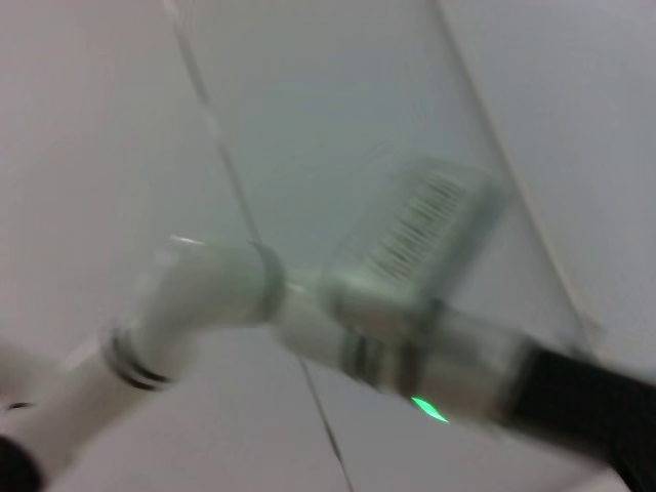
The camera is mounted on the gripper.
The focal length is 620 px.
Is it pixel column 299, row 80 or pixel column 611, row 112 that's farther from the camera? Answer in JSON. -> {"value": "pixel column 299, row 80"}
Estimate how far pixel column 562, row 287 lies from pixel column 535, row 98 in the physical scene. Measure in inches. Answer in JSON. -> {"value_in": 10.5}
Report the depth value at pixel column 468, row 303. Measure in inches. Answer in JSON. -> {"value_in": 34.0}
